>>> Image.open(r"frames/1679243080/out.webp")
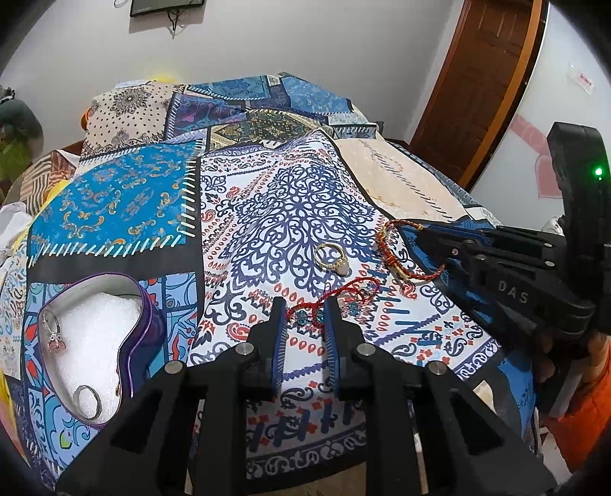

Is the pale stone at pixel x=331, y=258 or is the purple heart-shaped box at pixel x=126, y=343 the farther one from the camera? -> It would be the pale stone.
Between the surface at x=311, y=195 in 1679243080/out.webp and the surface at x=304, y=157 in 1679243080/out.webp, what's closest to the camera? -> The surface at x=311, y=195 in 1679243080/out.webp is the nearer one.
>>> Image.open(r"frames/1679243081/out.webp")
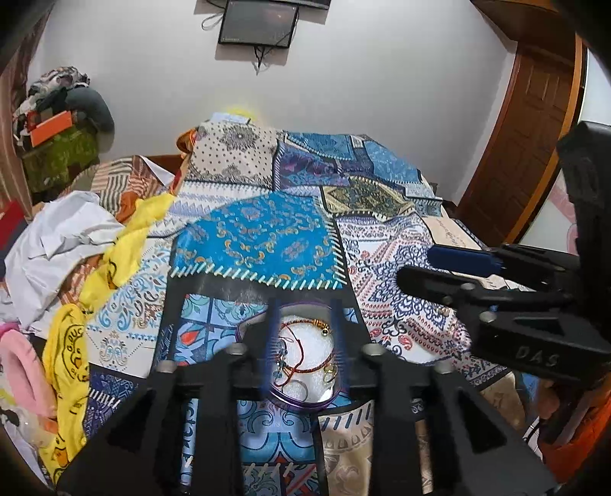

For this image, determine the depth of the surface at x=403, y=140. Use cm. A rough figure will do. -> That's 156 centimetres.
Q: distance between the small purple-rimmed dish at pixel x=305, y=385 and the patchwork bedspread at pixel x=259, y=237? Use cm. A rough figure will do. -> About 21 centimetres.
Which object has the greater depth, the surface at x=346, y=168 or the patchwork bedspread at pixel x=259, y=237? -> The surface at x=346, y=168 is the more distant one.
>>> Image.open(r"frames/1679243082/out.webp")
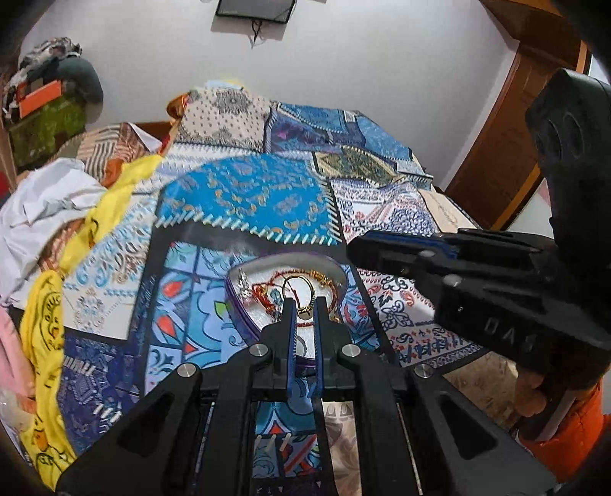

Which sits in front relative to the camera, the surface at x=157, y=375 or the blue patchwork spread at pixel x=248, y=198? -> The surface at x=157, y=375 is in front.
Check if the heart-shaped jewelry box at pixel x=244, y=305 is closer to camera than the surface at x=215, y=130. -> yes
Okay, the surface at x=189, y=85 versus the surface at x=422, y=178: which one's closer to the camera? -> The closer one is the surface at x=422, y=178.
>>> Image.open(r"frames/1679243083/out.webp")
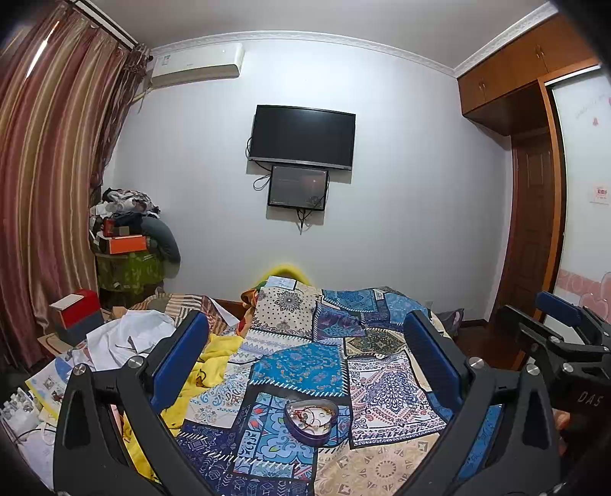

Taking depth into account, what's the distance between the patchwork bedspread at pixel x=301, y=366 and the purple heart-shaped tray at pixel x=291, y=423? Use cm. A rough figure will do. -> Roughly 21 centimetres.
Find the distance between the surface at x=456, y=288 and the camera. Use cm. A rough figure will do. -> Its depth is about 184 centimetres.
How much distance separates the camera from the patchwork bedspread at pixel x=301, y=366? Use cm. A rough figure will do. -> Depth: 52 centimetres.
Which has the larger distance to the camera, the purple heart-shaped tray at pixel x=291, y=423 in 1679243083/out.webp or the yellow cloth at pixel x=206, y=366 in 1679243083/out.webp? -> The yellow cloth is more distant.
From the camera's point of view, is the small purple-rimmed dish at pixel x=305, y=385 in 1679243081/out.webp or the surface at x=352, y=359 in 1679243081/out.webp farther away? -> Farther: the small purple-rimmed dish at pixel x=305, y=385 in 1679243081/out.webp
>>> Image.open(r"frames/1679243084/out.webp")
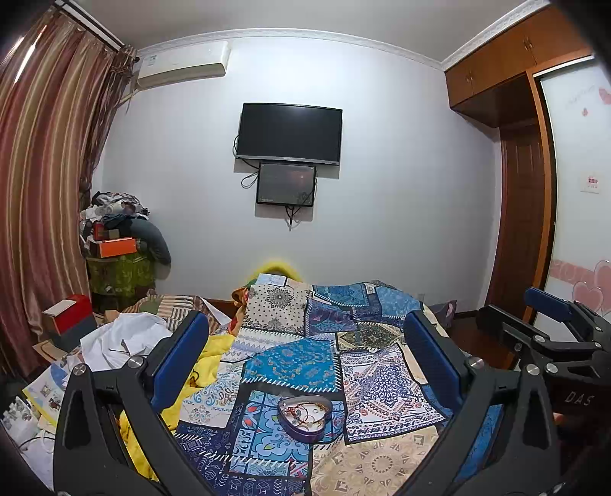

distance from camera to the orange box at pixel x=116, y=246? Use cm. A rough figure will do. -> Maybe 113 centimetres.
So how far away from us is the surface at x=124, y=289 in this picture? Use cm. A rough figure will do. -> About 120 centimetres.
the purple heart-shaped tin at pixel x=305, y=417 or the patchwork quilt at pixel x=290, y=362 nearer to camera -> The purple heart-shaped tin, by the look of it.
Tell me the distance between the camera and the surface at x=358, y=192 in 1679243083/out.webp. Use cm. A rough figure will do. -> Around 168 centimetres.
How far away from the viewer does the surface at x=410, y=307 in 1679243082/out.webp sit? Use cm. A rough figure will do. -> It's 19 centimetres away.
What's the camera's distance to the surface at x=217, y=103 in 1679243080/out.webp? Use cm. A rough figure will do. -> Estimated at 49 centimetres.
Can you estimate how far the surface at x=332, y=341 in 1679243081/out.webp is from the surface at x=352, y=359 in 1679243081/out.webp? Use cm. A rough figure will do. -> Roughly 13 centimetres in a straight line.
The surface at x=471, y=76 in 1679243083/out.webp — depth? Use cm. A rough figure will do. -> Depth: 129 centimetres.
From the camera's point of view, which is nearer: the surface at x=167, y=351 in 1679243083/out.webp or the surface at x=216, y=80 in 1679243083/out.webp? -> Going with the surface at x=167, y=351 in 1679243083/out.webp.
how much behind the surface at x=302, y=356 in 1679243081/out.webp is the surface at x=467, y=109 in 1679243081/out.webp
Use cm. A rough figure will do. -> That's about 120 centimetres.
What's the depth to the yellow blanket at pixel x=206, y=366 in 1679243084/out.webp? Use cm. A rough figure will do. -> It's roughly 52 centimetres from the lens.
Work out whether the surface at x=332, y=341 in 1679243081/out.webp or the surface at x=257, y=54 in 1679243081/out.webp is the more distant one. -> I think the surface at x=257, y=54 in 1679243081/out.webp.
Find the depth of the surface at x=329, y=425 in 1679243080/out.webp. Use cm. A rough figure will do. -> I'd say 8 centimetres.
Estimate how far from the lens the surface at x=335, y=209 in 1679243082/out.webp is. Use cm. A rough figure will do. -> Around 31 centimetres.
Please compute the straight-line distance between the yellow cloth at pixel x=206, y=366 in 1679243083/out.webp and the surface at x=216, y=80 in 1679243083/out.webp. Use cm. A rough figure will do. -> Somewhere around 201 centimetres.
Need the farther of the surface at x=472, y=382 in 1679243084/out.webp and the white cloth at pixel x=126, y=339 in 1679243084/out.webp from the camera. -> The white cloth at pixel x=126, y=339 in 1679243084/out.webp is further away.
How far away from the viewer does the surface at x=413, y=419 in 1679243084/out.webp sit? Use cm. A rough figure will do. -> 28 centimetres, roughly.
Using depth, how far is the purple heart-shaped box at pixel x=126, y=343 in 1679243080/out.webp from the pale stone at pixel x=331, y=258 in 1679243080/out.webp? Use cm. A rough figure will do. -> ~13 centimetres
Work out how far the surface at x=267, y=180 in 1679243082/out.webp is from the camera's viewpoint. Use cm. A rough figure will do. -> 32 centimetres.
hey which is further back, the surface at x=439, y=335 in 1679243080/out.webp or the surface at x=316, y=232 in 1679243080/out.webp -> The surface at x=316, y=232 in 1679243080/out.webp, by depth.
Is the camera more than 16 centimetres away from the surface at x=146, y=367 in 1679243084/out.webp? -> no
